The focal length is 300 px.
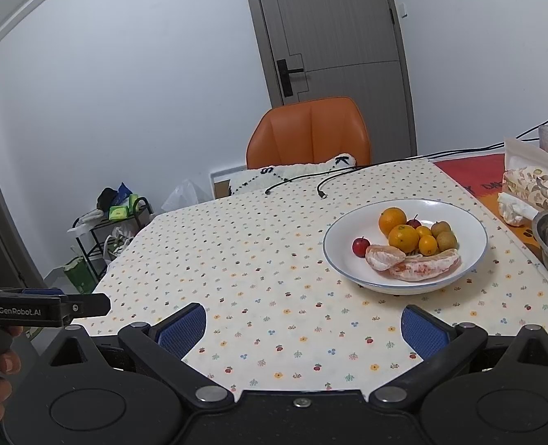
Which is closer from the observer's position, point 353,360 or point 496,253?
point 353,360

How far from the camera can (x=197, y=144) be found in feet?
6.316

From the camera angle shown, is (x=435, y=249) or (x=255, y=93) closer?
(x=435, y=249)

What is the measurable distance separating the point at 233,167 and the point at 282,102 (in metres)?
0.528

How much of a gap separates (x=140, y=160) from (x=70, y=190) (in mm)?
745

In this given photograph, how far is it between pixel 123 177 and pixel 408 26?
2137 mm

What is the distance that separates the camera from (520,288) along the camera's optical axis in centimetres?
25.3

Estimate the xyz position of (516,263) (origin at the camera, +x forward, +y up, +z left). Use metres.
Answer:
(0.286, -0.049, -0.294)

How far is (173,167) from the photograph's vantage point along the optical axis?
1.994 meters

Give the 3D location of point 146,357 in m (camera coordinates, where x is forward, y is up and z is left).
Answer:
(0.065, -0.033, 0.032)

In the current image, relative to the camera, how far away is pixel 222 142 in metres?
1.919

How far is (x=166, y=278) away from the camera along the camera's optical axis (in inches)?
18.80

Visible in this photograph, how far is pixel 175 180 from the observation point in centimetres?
203.1

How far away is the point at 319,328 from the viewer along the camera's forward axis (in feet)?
0.999

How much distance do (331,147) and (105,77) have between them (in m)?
1.701

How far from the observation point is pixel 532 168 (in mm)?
357
